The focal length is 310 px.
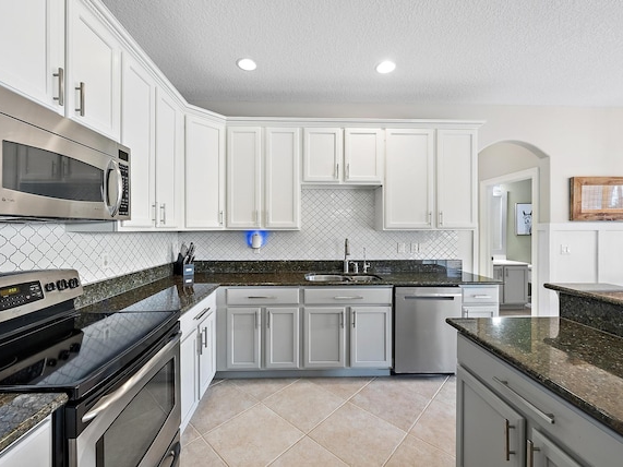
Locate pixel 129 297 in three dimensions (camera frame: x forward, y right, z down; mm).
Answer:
(1992, -1209, 422)

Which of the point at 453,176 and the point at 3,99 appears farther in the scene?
the point at 453,176

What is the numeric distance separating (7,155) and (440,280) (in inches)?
115

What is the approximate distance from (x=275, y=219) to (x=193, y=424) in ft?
5.80

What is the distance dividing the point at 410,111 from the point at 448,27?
4.21 feet

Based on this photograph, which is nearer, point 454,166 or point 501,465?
point 501,465

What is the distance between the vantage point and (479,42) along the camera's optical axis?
2.32 meters

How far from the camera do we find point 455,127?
310 centimetres

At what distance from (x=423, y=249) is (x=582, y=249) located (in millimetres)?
1819

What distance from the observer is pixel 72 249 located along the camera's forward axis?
5.63 ft

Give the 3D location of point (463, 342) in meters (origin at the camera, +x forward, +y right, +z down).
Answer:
(1.46, 0.70, 0.50)

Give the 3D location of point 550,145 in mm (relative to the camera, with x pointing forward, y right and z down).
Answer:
(3549, 2668, -985)

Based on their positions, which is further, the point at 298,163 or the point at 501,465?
the point at 298,163

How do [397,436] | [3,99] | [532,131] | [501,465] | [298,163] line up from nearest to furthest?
[3,99] → [501,465] → [397,436] → [298,163] → [532,131]

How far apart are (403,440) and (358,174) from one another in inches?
86.3

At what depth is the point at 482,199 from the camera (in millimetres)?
4632

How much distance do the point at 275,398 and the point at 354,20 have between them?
9.23 feet

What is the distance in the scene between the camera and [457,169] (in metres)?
3.10

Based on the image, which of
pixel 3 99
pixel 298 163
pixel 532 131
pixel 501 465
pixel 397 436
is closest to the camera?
pixel 3 99

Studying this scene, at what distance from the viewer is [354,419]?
7.23 feet

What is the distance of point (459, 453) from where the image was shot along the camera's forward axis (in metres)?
1.46

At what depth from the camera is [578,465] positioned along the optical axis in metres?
0.85

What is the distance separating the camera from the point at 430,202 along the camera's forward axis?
3.09m
